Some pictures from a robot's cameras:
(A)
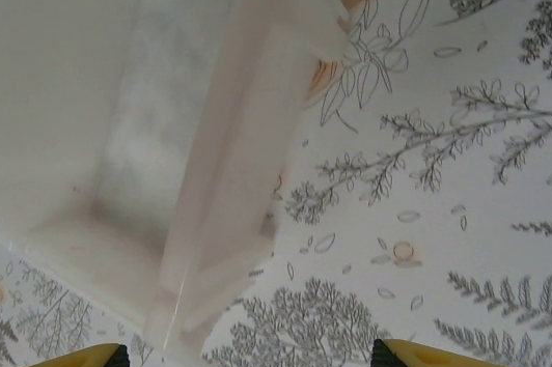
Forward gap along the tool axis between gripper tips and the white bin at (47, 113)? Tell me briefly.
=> Something like 114 millimeters.
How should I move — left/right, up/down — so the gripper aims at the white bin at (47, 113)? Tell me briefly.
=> Shift it 90 millimeters to the left and 33 millimeters up.
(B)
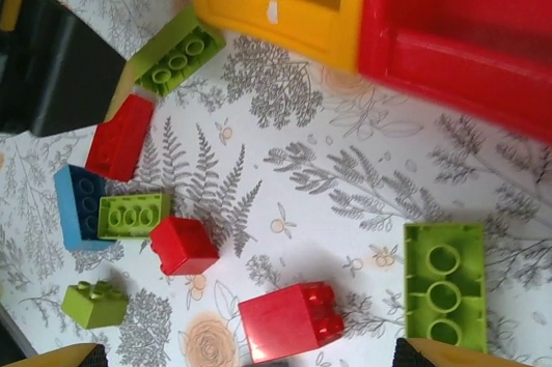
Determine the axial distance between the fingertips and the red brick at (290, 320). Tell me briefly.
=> Approximately 85 millimeters.
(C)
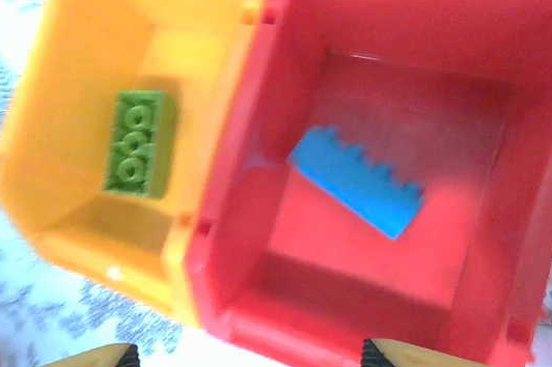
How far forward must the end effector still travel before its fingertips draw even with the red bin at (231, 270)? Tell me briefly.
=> Approx. 87 millimeters.
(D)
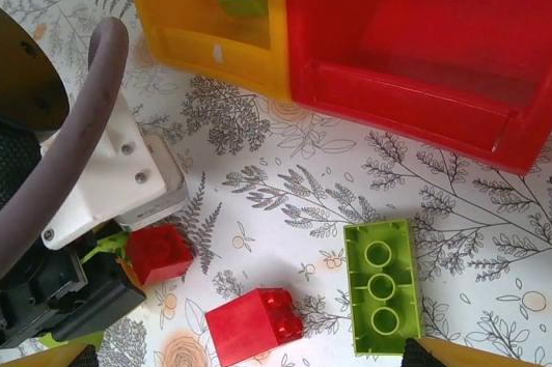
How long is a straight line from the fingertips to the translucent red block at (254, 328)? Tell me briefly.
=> 124 millimeters in a straight line.
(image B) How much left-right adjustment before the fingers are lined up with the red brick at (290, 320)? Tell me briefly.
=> 21 millimeters to the right, roughly.
